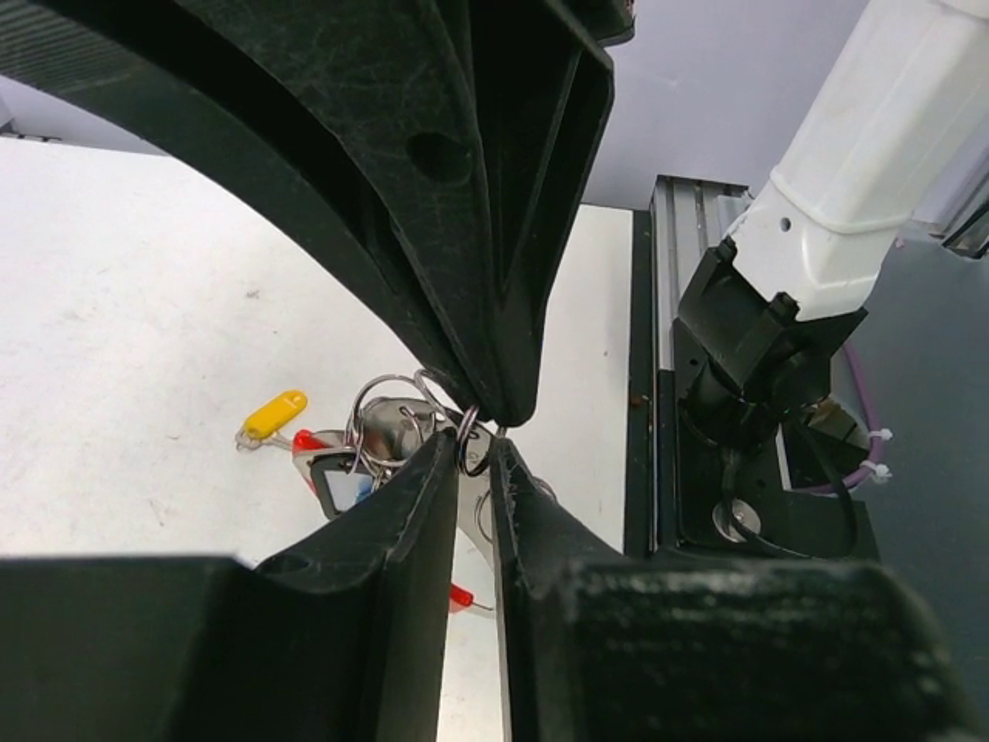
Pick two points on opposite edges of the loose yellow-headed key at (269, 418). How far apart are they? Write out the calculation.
Actual size: about 5.0 cm
Endpoints: (246, 437), (302, 393)
Size in the image = sqrt((302 - 246)^2 + (437 - 393)^2) = 71 px
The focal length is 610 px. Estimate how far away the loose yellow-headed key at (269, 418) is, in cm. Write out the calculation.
Distance = focal length * actual size / size in the image = 610 * 5.0 / 71 = 43.0 cm
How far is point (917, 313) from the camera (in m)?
0.523
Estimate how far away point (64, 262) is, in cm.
53.2
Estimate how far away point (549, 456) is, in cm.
42.1
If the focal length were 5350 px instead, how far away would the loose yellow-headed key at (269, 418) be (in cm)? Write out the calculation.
Distance = focal length * actual size / size in the image = 5350 * 5.0 / 71 = 376.8 cm
